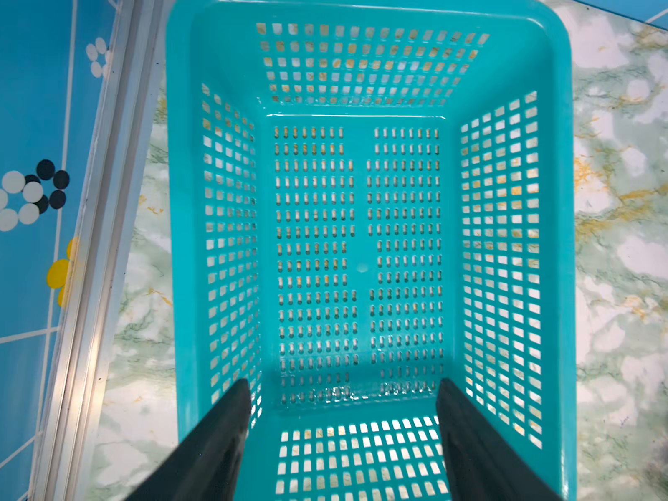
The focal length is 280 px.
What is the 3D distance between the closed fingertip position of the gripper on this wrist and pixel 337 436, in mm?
203

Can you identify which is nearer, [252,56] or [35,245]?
[252,56]

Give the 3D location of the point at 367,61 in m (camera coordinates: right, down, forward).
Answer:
(0.026, -0.136, 0.210)

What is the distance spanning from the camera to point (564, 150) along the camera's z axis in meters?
0.181

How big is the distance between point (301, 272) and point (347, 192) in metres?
0.087

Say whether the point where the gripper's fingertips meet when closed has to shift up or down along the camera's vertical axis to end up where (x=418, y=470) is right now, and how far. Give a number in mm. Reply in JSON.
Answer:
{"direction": "down", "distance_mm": 122}

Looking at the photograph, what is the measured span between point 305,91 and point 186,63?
10.6 cm

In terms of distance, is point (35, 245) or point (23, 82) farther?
point (35, 245)

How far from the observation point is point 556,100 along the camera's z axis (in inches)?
7.04

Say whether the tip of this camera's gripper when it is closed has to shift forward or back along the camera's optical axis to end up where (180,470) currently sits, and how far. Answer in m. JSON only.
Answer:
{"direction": "back", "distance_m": 0.035}

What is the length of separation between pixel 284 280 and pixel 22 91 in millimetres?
246

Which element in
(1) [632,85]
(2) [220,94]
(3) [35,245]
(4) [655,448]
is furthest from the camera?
(4) [655,448]

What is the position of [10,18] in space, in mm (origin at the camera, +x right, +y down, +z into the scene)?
(-232, -155, 195)

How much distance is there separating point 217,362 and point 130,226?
16.1cm

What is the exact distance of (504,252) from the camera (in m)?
0.230

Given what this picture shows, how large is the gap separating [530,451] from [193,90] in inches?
13.19

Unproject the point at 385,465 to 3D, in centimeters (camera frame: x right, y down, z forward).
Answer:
(4.4, 16.7, 24.2)

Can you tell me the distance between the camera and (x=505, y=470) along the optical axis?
0.205ft

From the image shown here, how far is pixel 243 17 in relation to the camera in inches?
6.55

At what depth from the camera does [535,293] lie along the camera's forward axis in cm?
20.7

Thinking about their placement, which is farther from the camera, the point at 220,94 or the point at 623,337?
the point at 623,337

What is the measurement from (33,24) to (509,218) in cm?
39.7

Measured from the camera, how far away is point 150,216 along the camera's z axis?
0.865 ft

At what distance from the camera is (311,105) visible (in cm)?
26.0

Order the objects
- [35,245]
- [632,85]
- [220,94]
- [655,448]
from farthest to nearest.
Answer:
1. [655,448]
2. [632,85]
3. [35,245]
4. [220,94]

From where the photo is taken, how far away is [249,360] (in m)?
0.248

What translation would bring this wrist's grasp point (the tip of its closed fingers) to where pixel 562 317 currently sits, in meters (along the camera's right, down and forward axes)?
(0.154, -0.003, 0.094)
